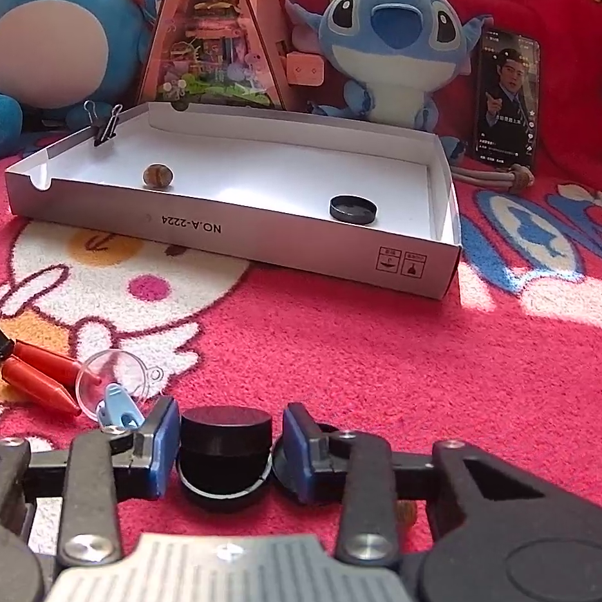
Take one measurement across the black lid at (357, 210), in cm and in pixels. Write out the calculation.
Physical size ≈ 3.3 cm
Edge pixels: (329, 205), (376, 214)
Size in pixels = √((376 − 329)² + (214 − 205)²) = 48 px
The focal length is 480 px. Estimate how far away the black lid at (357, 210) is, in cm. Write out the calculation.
Depth = focal length × physical size ÷ size in pixels = 480 × 3.3 ÷ 48 = 33.0 cm
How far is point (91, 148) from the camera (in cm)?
39.9
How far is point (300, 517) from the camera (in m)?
0.15
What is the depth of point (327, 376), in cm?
20.6
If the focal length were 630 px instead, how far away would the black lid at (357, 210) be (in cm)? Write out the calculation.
Depth = focal length × physical size ÷ size in pixels = 630 × 3.3 ÷ 48 = 43.3 cm
